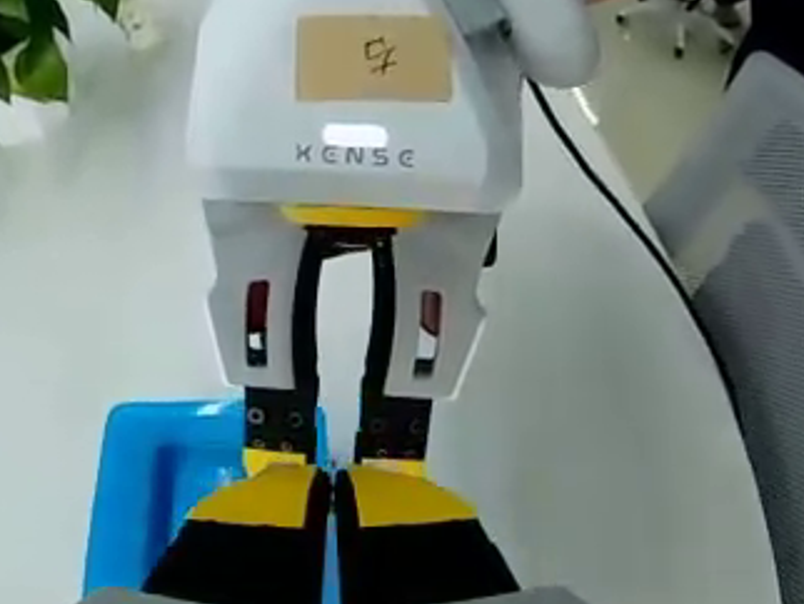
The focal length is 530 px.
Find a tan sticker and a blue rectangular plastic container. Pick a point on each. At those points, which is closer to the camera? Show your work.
Tan sticker: pixel (353, 58), depth ~ 8.2 cm
Blue rectangular plastic container: pixel (171, 453), depth ~ 29.3 cm
Comparison: 8.2 < 29.3
Closer: tan sticker
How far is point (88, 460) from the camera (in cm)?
29.7
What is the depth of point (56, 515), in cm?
27.1
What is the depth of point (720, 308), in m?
0.317
